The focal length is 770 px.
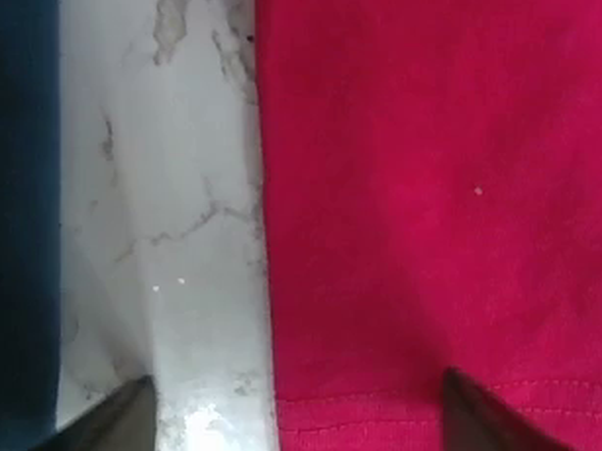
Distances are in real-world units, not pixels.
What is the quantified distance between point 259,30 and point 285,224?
3.3 centimetres

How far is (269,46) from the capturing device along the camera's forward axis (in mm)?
120

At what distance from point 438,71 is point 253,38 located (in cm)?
2.9

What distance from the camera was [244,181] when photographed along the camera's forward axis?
131 millimetres

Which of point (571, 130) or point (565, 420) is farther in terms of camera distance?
point (565, 420)

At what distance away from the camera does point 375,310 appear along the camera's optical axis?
0.469 ft

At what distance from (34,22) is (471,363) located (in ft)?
0.321

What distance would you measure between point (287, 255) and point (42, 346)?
46mm

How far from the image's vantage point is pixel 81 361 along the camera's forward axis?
14.4 cm

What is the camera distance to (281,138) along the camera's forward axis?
0.415 feet

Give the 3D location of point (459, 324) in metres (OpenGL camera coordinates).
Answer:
(0.030, -0.019, -0.145)

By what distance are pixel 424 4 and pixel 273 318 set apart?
6.1 centimetres

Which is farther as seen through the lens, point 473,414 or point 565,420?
point 565,420

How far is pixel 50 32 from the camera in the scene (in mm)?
114

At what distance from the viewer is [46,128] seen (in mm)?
120

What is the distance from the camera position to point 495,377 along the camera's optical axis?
0.151 meters

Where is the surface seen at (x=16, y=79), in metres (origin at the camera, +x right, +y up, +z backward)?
(-0.042, 0.021, -0.115)

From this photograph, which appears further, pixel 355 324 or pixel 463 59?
pixel 355 324

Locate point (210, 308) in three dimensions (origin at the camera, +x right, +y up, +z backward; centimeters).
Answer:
(-1.7, -1.6, -14.2)

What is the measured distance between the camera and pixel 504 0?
4.65 inches
